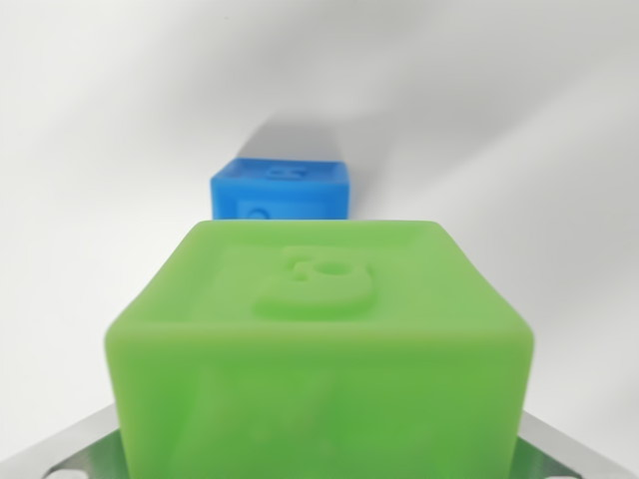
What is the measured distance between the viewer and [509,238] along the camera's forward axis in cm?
25.1

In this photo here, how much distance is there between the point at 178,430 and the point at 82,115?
7.99 inches

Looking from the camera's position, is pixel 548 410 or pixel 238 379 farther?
pixel 548 410

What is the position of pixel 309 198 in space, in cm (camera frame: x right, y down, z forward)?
(-0.7, -1.7, 19.6)

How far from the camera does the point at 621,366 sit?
10.70 inches

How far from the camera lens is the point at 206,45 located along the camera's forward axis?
8.88 inches

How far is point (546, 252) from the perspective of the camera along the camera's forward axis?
25.3 centimetres

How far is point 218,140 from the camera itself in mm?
238

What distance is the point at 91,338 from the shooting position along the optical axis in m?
0.271

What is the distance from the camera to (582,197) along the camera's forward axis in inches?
9.61

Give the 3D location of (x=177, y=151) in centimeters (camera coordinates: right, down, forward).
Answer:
(-7.1, -4.3, 24.0)

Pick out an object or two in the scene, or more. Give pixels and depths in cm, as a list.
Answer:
- desk [90, 151]: 24.1 cm
- white table [90, 180]: 24.5 cm

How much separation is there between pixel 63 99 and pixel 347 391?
0.220 meters

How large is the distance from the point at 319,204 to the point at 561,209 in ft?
0.415

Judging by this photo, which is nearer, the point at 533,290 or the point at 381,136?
the point at 381,136

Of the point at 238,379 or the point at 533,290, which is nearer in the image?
the point at 238,379

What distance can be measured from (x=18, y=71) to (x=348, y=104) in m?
0.150

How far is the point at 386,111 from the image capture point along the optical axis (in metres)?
0.233
